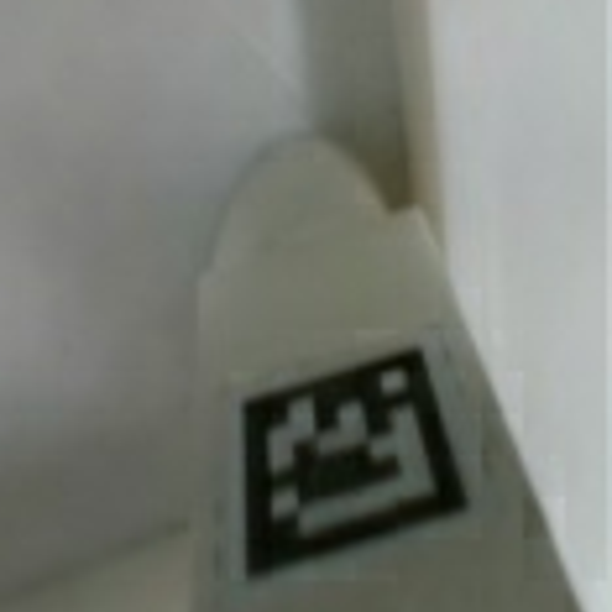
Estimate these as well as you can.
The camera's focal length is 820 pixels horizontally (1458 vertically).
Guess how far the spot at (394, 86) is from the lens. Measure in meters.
0.135 m
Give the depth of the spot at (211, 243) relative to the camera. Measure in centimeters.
13.7 cm
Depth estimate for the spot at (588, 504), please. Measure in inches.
5.0 in
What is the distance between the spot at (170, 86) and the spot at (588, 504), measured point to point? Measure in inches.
2.9 in
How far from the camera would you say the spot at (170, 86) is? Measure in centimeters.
13.1 cm
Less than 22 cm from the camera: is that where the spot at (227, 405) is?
yes
